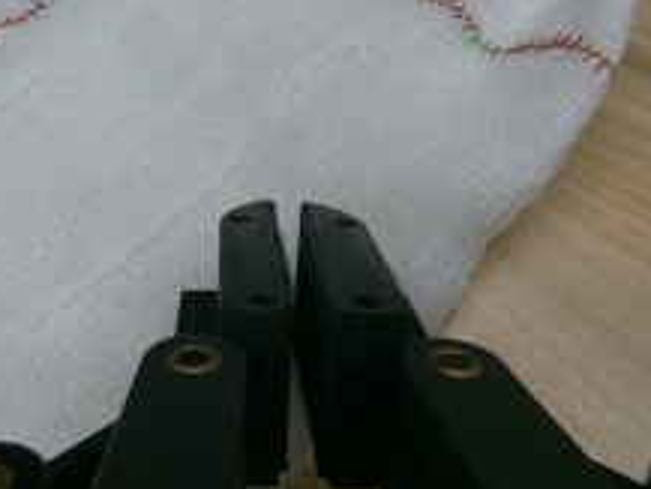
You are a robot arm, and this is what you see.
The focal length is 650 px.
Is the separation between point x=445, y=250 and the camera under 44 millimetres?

No

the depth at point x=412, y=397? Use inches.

2.6 inches

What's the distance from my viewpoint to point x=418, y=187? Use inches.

4.0 inches

